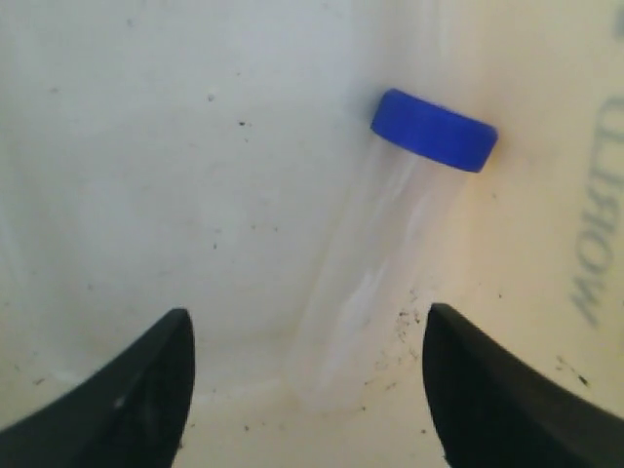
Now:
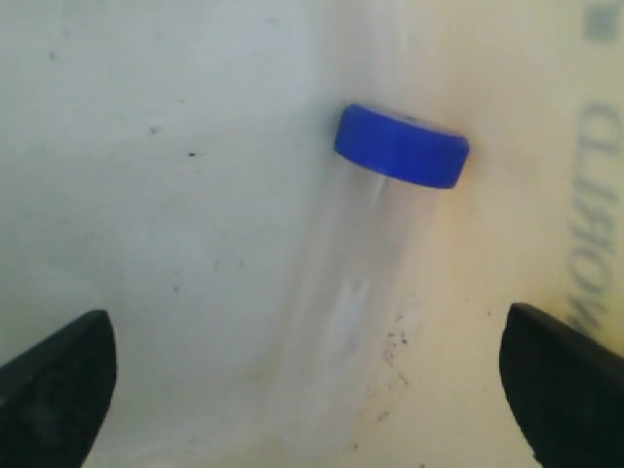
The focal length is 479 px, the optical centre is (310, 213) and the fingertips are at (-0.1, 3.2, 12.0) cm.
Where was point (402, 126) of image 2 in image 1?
[436, 110]
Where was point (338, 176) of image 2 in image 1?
[372, 154]
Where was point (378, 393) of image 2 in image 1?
[388, 366]
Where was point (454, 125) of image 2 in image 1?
[485, 115]
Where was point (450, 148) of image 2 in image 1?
[480, 134]
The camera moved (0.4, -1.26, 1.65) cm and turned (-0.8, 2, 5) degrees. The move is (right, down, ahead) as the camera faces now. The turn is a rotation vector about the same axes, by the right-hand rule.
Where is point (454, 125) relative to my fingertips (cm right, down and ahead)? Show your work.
Same point in image 1: (485, 115)
Lens distortion: small
Corrected for the turn = (485, 115) rotated by (0.8, -2, -5) degrees = (457, 95)
Parallax in y = 95 - 125 = -30 px
Pixels from centre = 95 - 213 = -118 px
Depth = (focal length · move down - pixels from centre · move ahead) / parallax = (479 · (-1.26) - (-118) · 1.65) / (-30) = (-603.54 - (-194.7)) / (-30) = -408.84 / (-30) = 13.6 cm
Right of the camera = (x - centre x) · depth / focal length = (454 - 310) · 13.6 / 479 = 4.1 cm
Down from the camera = (y - centre y) · depth / focal length = (125 - 213) · 13.6 / 479 = -2.5 cm
From the fingertips = (right, down, depth) - fingertips = (4.1, -2.5, 13.6) - (-0.1, 3.2, 12.0) = (4.2, -5.7, 1.6) cm
Would closing now pinch that exact spot? no
